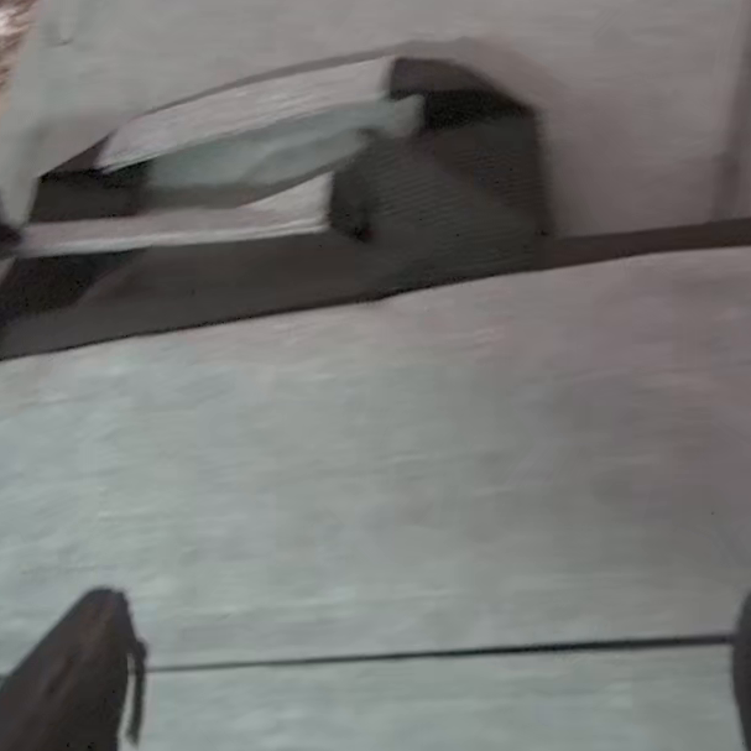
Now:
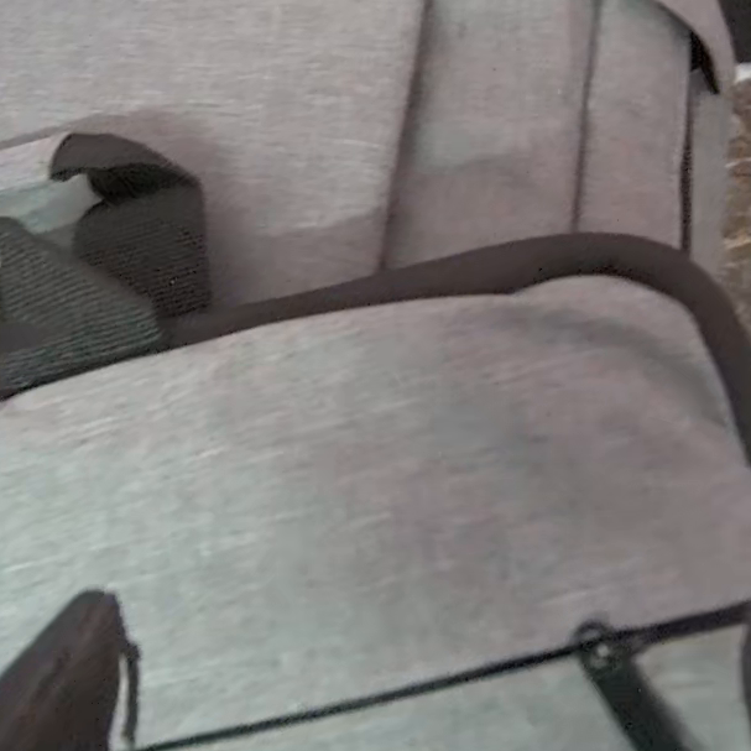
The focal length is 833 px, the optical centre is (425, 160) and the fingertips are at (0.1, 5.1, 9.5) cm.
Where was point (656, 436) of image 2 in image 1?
out of view
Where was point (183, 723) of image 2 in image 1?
[571, 629]
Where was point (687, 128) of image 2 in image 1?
out of view
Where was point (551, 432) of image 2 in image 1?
out of view
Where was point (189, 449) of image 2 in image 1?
[582, 367]
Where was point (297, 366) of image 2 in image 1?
[696, 297]
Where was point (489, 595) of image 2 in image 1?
out of view
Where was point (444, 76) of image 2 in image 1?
out of view
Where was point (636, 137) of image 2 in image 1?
out of view
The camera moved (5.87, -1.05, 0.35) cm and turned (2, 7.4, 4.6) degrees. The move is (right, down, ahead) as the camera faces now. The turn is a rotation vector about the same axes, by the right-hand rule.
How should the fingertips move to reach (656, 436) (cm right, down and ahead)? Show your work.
Match in image 1: out of view, so can't triangulate
Depth ≈ 15.3 cm
Right of the camera ≈ 4.3 cm
Down from the camera ≈ 4.7 cm
Offset = (right, down, depth) − fingertips = (4.3, 4.7, 15.3) − (0.1, 5.1, 9.5) = (4.2, -0.4, 5.8) cm
Between the fingers? no
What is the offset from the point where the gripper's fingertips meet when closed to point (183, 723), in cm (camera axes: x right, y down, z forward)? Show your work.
Match in image 1: (571, 629)
Lens distortion: small
Without the rotation = (571, 629) rotated by (-2, -7.4, -4.6) degrees = (502, 651)
Shift in x = 502 − 183 = 319 px
Pixels from centre = 502 − 425 = 77 px
Depth = (focal length × move right − pixels from centre × move ahead) ÷ shift = (833 × 5.87 − 77 × 0.35) ÷ 319 = (4889.71 − 26.95) ÷ 319 = 4862.76 ÷ 319 = 15.2 cm
Right of the camera ≈ -4.4 cm
Down from the camera ≈ 9.6 cm
Offset = (right, down, depth) − fingertips = (-4.4, 9.6, 15.2) − (0.1, 5.1, 9.5) = (-4.5, 4.5, 5.7) cm
Between the fingers? no
